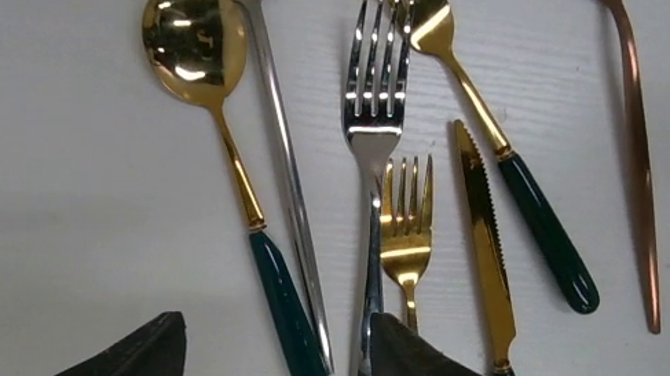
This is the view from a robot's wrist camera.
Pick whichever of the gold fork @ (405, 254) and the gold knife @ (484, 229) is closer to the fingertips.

the gold fork

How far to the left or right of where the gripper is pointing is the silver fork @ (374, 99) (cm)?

right by 4.0cm

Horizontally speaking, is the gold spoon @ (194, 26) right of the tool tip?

no

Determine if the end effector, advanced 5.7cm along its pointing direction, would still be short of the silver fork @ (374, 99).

yes

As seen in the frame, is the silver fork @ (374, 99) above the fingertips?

yes

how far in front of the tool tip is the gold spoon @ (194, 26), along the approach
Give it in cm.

11.1cm

